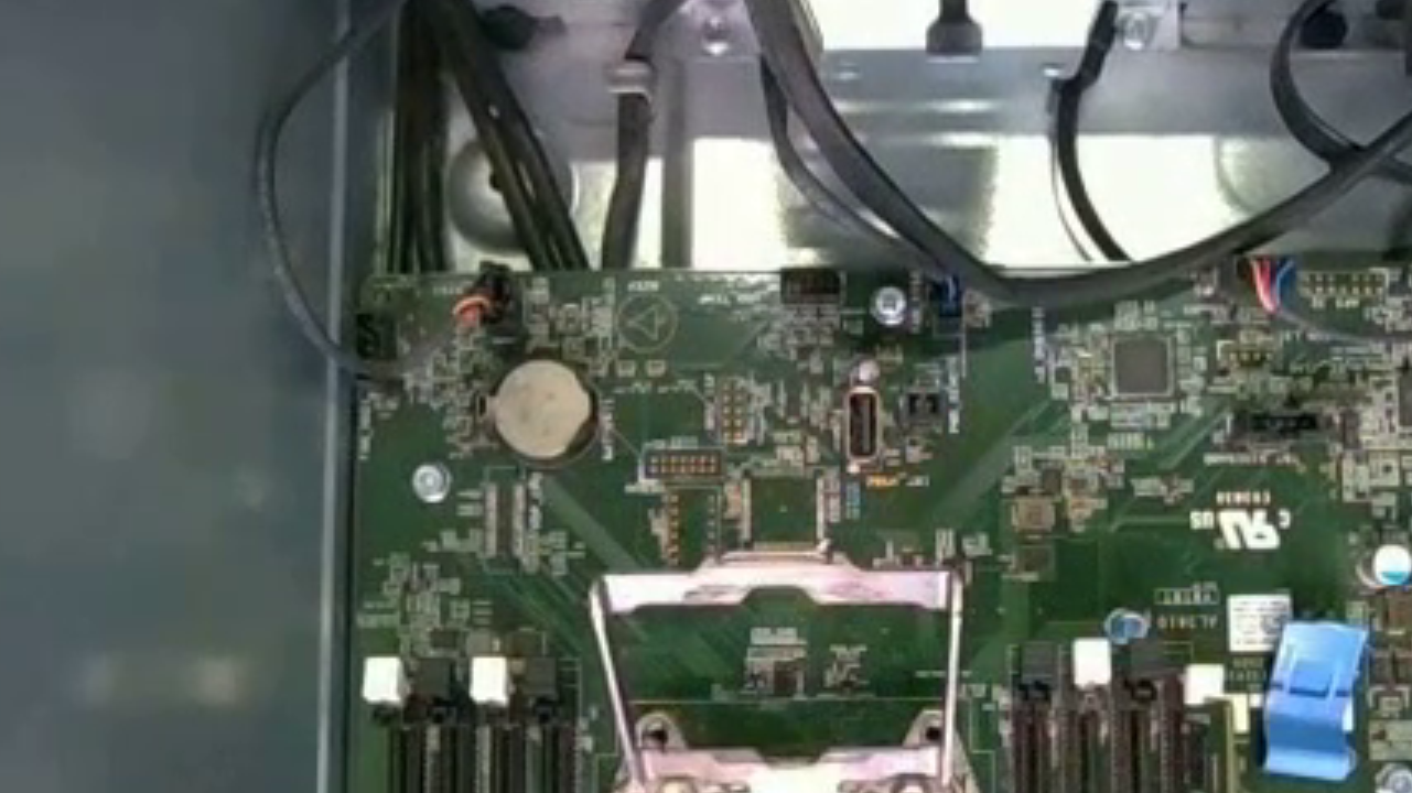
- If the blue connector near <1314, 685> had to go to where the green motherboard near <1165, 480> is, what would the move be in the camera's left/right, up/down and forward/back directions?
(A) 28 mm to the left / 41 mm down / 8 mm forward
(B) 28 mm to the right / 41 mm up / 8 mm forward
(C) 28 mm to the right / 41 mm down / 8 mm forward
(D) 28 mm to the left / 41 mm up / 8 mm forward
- (D)
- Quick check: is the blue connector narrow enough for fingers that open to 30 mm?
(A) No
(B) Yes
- (B)
